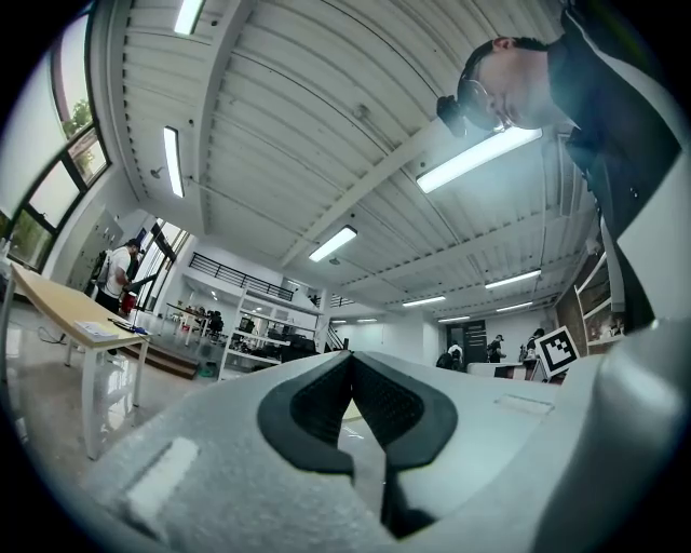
- farther from camera: the spot at (x=405, y=150) or the spot at (x=272, y=186)?
- the spot at (x=272, y=186)
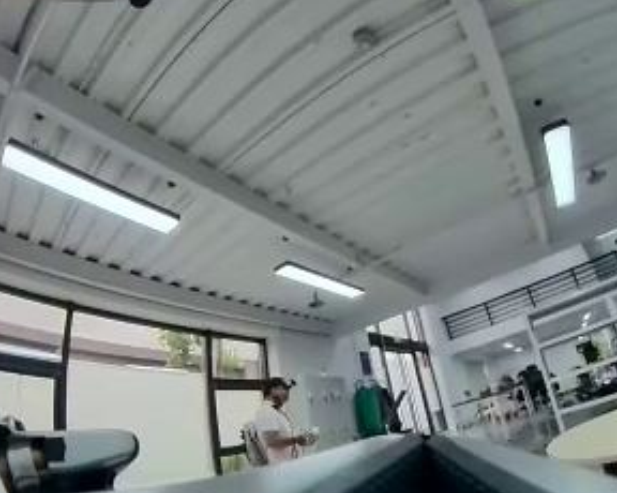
- farther from camera: the spot at (x=129, y=324) or the spot at (x=373, y=219)?
- the spot at (x=129, y=324)
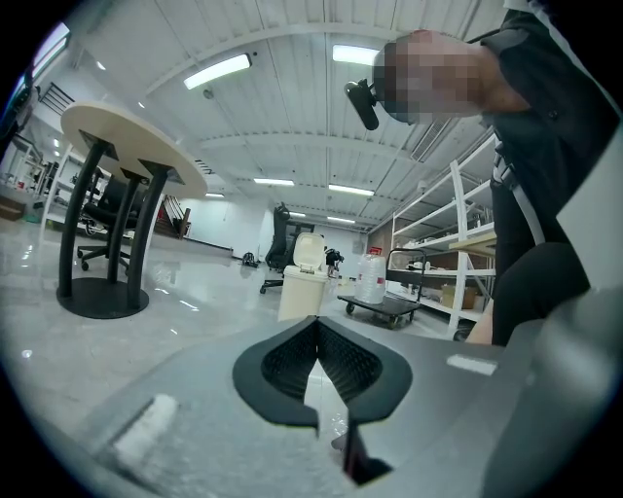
- farther from camera: the spot at (x=253, y=280) or the spot at (x=219, y=330)?
- the spot at (x=253, y=280)
